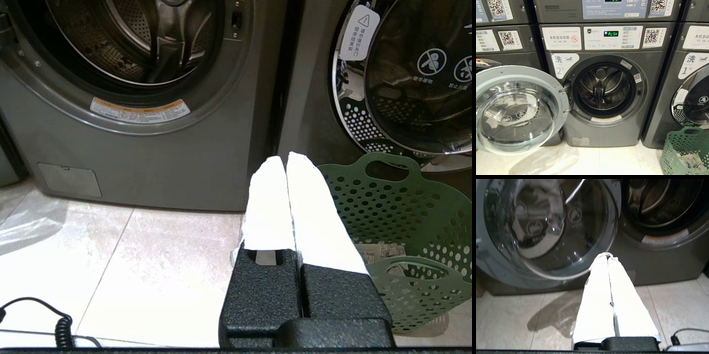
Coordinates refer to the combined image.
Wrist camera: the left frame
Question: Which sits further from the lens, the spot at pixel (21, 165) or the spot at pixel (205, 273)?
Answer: The spot at pixel (21, 165).

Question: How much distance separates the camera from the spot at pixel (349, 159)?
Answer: 79.7 centimeters.

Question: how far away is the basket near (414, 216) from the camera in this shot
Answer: 80.8 centimeters.

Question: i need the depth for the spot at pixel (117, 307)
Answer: 80.4 centimeters.

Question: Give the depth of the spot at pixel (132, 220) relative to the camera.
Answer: 99.7 centimeters.

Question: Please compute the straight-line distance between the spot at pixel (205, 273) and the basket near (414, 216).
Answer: 58.4 centimeters.

